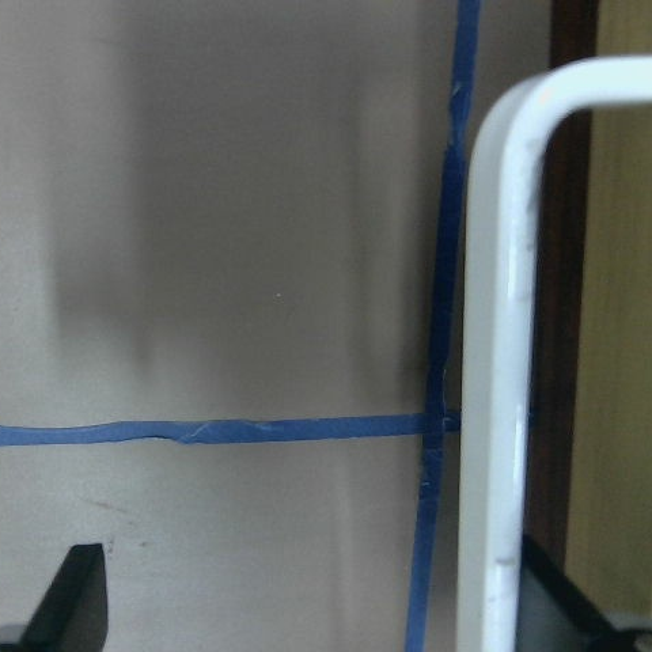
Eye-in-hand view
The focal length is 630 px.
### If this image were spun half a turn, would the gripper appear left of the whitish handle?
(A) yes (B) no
B

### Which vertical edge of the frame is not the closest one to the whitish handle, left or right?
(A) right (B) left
B

